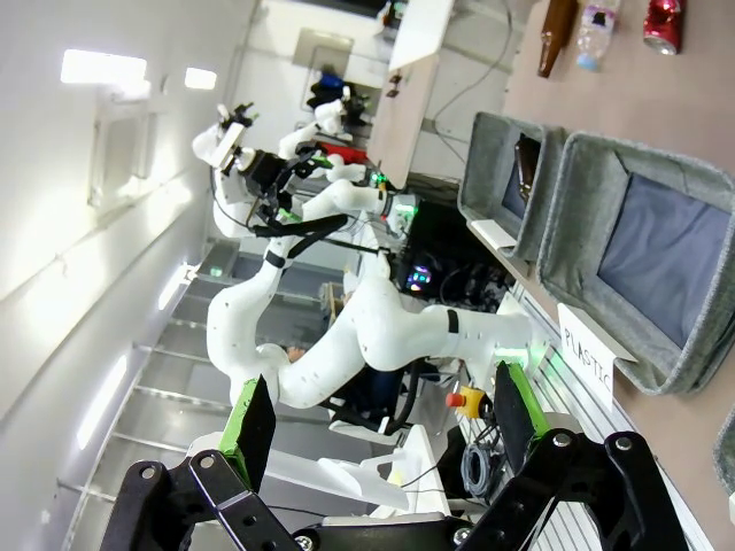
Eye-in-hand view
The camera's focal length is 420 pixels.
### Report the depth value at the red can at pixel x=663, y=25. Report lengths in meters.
About 0.37 metres

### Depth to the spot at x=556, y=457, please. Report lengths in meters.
About 0.10 metres

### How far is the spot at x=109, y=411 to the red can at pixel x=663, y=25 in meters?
About 3.99 metres

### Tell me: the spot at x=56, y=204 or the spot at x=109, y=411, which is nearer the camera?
The spot at x=56, y=204

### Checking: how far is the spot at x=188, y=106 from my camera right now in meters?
About 3.69 metres

